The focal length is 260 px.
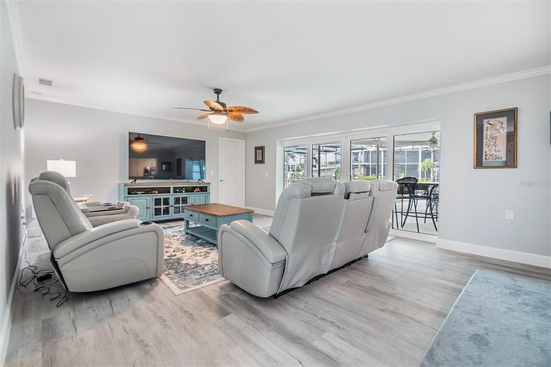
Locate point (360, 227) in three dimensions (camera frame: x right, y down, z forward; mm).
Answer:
(887, 459, 2701)

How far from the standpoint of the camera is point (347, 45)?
2.57 meters

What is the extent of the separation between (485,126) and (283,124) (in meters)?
3.89

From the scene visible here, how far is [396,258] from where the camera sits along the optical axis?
3.29 meters

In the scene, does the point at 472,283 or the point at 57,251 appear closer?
the point at 57,251

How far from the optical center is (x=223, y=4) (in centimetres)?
199

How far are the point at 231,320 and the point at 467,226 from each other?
3.54m

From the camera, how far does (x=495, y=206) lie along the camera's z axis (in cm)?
342

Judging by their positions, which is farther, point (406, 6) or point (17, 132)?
point (17, 132)

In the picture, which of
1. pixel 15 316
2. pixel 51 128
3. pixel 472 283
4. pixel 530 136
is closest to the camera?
pixel 15 316

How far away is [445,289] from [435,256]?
1118mm

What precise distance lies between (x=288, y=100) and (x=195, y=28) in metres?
2.35

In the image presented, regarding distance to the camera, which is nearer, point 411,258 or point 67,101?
point 411,258

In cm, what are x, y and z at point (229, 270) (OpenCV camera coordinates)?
(-41, 79, 232)

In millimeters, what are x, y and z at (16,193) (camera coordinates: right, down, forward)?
(-2642, 107, 2637)

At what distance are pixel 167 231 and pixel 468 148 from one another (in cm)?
489

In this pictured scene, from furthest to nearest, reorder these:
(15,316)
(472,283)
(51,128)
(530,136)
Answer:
(51,128), (530,136), (472,283), (15,316)

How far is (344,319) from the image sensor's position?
6.21 feet

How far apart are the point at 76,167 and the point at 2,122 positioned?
3508mm

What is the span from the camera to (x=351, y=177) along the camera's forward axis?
206 inches

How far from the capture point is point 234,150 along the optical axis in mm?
7180

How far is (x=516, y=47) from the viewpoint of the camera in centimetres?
258

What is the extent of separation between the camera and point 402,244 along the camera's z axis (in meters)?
3.97
